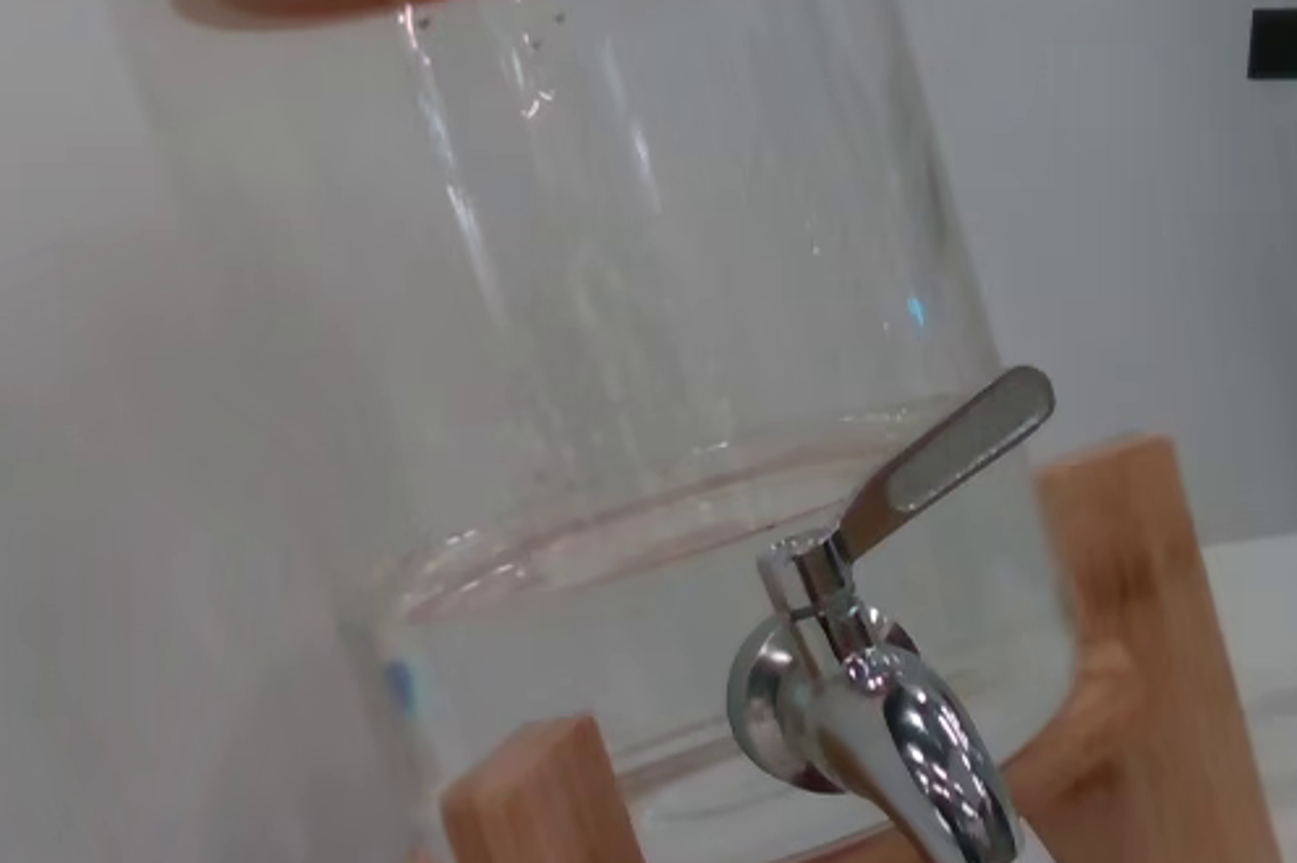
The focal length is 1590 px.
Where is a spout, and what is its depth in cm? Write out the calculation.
Location: (892, 733)
Endpoints: (839, 681), (1015, 857)
Size in pixels = √((1015 − 839)² + (857 − 681)²) = 249 px
Physical size ≈ 3.7 cm
Depth = focal length × physical size / size in pixels = 1590 × 3.7 / 249 = 23.6 cm
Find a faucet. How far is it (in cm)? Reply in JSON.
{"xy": [840, 707], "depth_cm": 24.6}
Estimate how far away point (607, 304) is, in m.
0.299
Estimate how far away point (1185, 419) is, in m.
0.990
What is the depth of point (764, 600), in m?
0.274
